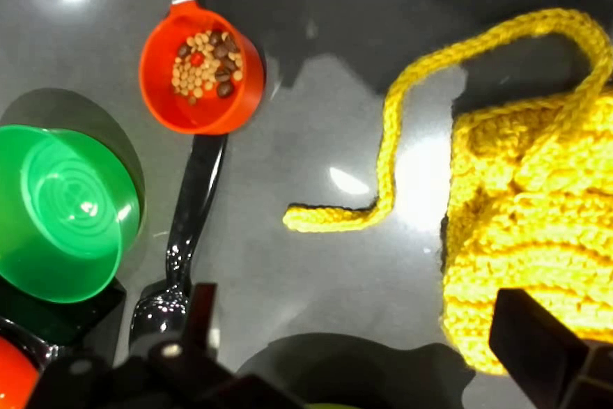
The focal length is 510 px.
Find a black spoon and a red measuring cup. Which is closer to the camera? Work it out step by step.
Black spoon: pixel (189, 203), depth ≈ 33.3 cm
Red measuring cup: pixel (200, 76), depth ≈ 29.8 cm
Compare the depths: 29.8 < 33.3
Closer: red measuring cup
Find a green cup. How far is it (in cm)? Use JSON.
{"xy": [55, 209], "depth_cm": 37.3}
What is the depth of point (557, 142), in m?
0.228
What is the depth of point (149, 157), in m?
0.339
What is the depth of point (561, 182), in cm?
24.5
